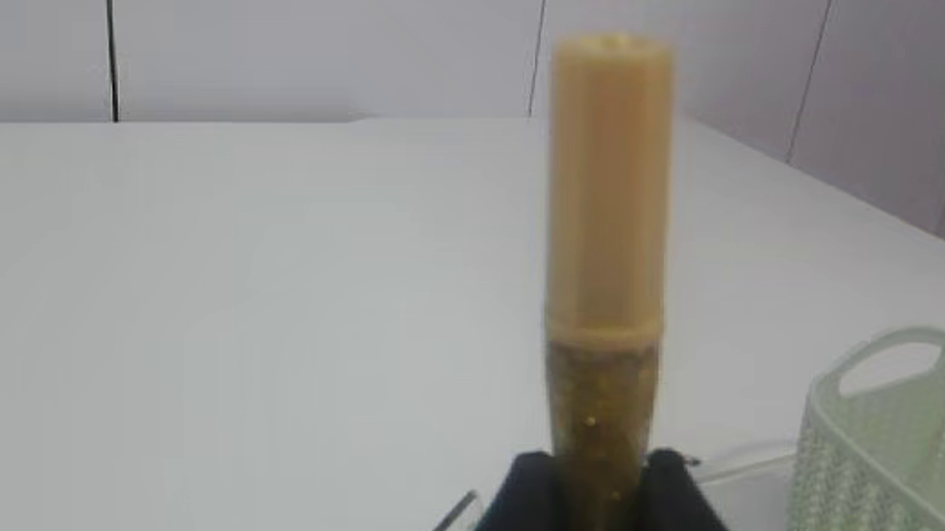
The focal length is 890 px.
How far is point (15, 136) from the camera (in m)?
0.682
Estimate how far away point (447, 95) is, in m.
0.905
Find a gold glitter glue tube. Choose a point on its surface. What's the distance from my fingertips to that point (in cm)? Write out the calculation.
Where the fingertips would meet: at (597, 516), depth ≈ 12.0 cm
Gold glitter glue tube: at (610, 77), depth ≈ 8.8 cm
Ahead = object depth − fingertip depth = 8.8 − 12.0 = -3.2 cm
Right of the fingertips ≈ 0.1 cm
Down from the fingertips ≈ -5.2 cm
Total distance = √(ahead² + right² + down²) = √((-3.2)² + 0.1² + (-5.2)²) = 6.1 cm
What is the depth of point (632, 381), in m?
0.099
